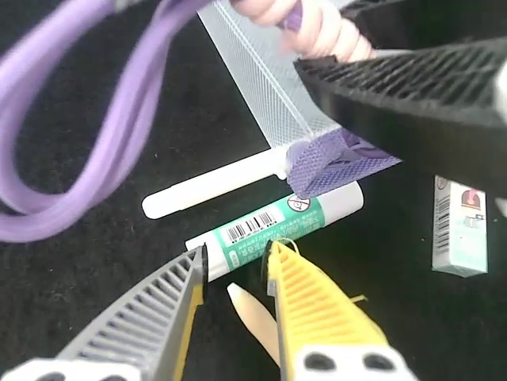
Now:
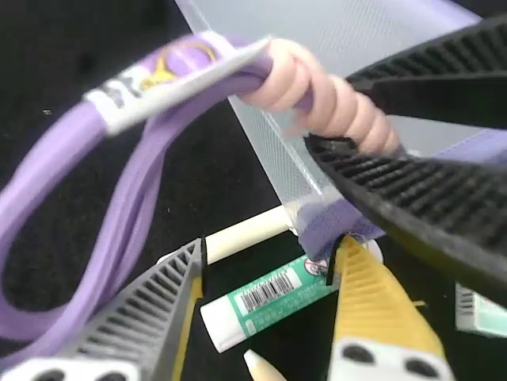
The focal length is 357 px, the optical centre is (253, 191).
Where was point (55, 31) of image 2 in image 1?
out of view
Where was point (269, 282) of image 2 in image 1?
[253, 217]
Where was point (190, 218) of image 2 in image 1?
[177, 163]
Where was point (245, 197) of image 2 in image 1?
[232, 143]
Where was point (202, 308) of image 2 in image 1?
[187, 244]
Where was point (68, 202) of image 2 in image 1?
[55, 146]
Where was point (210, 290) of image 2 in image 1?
[196, 230]
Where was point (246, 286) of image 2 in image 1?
[232, 222]
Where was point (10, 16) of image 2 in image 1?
out of view
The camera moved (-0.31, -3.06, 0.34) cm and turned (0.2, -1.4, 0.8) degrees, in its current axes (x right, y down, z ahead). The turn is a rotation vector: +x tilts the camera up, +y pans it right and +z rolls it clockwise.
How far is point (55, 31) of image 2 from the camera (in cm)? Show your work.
Match in image 1: out of view, so can't triangulate
Depth by eye ≈ 27.3 cm
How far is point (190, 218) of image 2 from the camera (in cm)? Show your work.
Match in image 1: (177, 163)
Lens distortion: small
Without the rotation = (177, 163) rotated by (-0.2, 1.4, -0.8) degrees = (186, 165)
Disparity in y = 165 - 218 = -53 px
Pixels from centre = 165 - 191 = -26 px
Depth = (focal length · move down - pixels from centre · move ahead) / disparity = (357 · (-3.06) - (-26) · 0.34) / (-53) = (-1092.42 - (-8.84)) / (-53) = -1083.58 / (-53) = 20.4 cm
